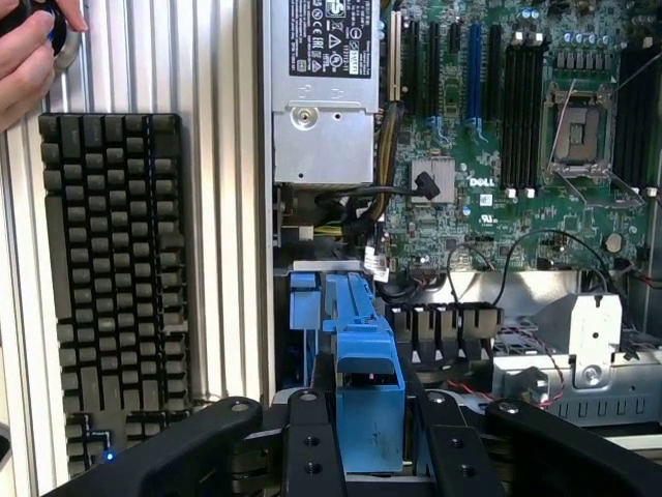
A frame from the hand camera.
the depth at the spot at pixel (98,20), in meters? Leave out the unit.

0.39

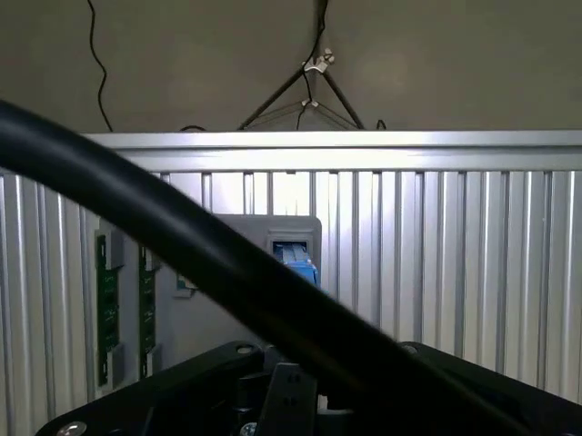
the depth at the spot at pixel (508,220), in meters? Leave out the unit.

0.34

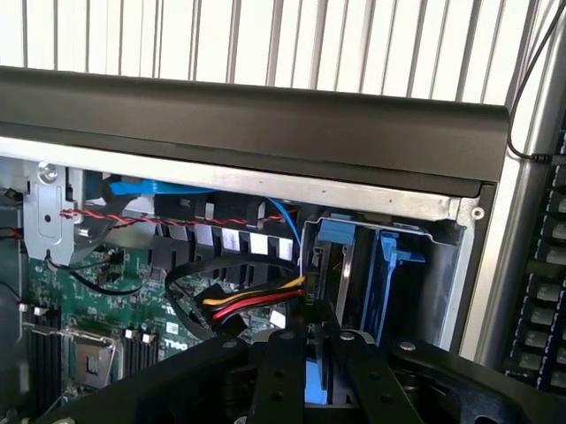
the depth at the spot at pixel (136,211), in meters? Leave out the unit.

0.26

